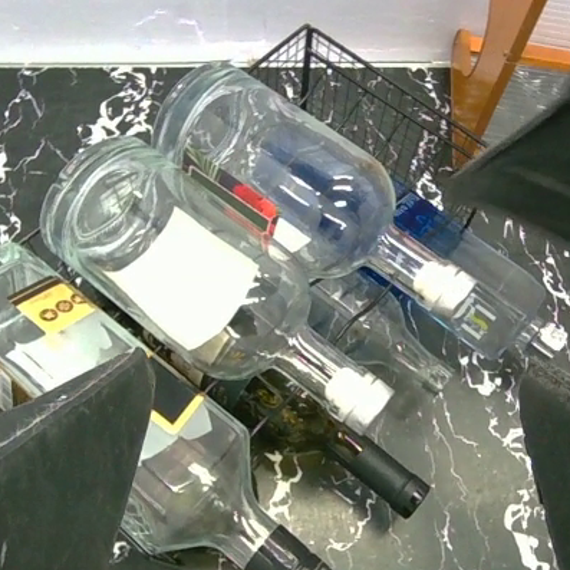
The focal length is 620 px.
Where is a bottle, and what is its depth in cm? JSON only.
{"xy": [144, 230], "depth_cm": 40.2}
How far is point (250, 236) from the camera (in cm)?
40.5
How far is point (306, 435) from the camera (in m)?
0.439
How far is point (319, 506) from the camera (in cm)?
48.0
